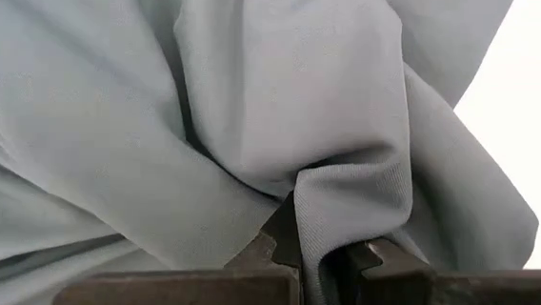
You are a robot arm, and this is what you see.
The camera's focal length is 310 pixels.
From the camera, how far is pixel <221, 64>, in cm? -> around 11.3 cm
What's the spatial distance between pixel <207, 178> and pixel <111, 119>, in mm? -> around 42 mm
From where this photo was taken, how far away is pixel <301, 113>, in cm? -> around 10.2 cm
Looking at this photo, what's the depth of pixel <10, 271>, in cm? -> around 13.7 cm
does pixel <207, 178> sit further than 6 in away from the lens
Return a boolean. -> false
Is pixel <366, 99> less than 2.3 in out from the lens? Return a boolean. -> false
